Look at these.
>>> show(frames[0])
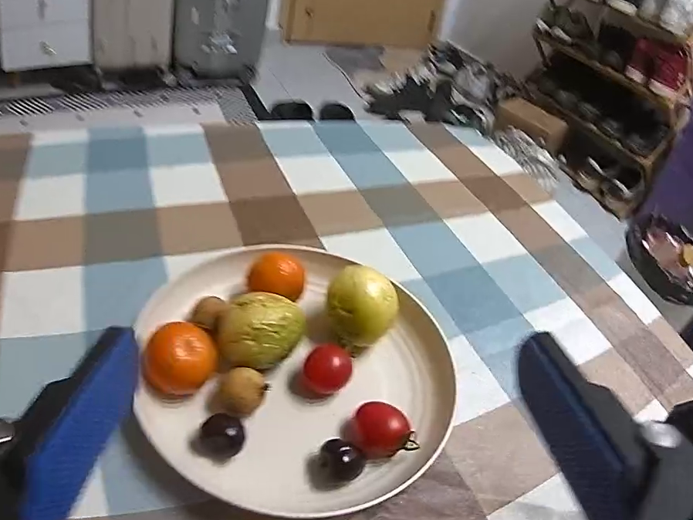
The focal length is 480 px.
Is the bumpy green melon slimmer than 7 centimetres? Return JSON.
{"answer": true}

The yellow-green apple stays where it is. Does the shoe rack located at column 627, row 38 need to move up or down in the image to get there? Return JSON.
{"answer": "down"}

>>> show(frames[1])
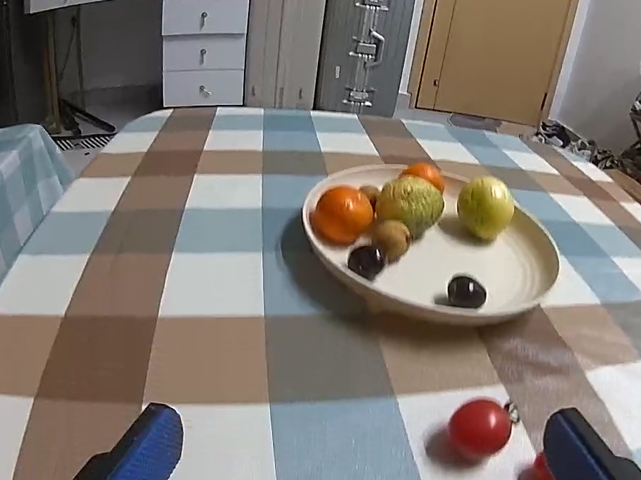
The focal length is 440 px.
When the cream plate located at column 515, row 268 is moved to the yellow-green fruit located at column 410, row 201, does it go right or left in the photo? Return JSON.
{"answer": "left"}

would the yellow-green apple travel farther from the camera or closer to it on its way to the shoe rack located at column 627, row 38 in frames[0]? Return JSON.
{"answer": "farther"}

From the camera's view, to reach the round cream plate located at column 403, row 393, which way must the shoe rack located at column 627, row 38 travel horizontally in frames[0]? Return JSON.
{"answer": "left"}

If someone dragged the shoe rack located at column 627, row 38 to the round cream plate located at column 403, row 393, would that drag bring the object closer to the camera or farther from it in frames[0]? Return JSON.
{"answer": "closer"}

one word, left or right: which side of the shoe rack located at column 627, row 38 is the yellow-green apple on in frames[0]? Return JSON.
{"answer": "left"}

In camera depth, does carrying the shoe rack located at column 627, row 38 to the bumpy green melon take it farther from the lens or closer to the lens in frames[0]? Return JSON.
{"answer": "closer"}

